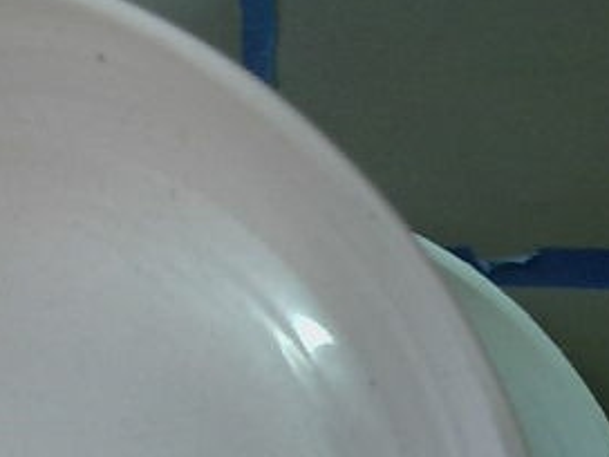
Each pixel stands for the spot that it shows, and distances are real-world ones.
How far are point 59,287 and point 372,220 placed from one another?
62 millimetres

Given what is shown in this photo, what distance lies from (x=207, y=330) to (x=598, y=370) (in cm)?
11.5

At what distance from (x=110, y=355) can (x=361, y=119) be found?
105 mm

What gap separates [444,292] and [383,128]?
0.394 ft

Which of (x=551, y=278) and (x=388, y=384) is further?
(x=551, y=278)

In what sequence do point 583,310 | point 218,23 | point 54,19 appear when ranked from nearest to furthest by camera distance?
point 54,19
point 583,310
point 218,23

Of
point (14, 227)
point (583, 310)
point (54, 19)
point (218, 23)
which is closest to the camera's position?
point (54, 19)

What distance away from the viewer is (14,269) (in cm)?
18.5

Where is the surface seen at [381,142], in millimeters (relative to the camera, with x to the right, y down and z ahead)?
(19, -22, 261)

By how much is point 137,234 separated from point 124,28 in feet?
0.122

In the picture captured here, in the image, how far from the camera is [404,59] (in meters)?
0.256

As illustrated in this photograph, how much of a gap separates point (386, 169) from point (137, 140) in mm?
106

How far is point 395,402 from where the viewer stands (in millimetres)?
160

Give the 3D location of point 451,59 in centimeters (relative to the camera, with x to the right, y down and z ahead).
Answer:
(3.6, -4.1, 25.2)

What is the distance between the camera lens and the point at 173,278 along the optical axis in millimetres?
174

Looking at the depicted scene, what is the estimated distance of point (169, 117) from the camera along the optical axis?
0.525 ft

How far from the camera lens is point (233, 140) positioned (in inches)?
6.12

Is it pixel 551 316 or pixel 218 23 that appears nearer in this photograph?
pixel 551 316

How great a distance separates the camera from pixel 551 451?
23.3 centimetres

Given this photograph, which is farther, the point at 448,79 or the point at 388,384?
the point at 448,79

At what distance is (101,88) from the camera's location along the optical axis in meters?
0.162

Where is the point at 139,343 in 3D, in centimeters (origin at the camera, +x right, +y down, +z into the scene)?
(-2.7, 1.9, 17.8)

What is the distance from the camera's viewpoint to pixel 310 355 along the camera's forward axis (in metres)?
0.168
